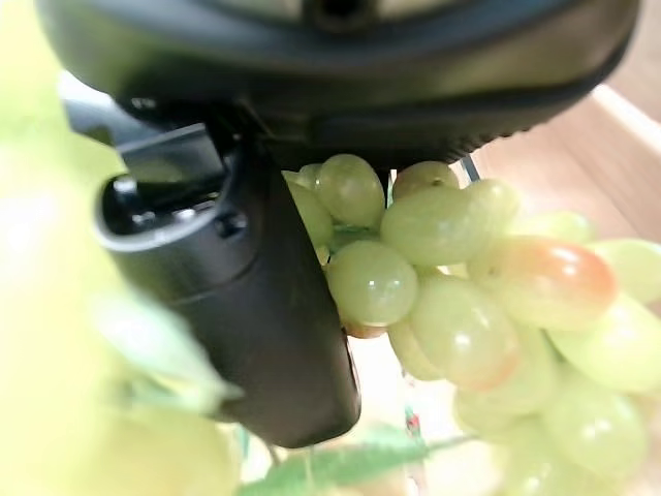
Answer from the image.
sensor-to-spot at (x=75, y=268) distance (cm): 6
the spot at (x=101, y=368) z distance from camera (cm): 6
the spot at (x=298, y=370) camera range (cm): 7
the spot at (x=459, y=443) depth from viewpoint (cm): 14
the spot at (x=196, y=270)/the spot at (x=339, y=321) farther from lens: spot at (x=339, y=321)
3D distance between the spot at (x=75, y=268) and the spot at (x=196, y=270) (cm): 3
sensor-to-spot at (x=637, y=438) distance (cm): 8
d(the spot at (x=101, y=368), the spot at (x=298, y=370)) (cm): 4
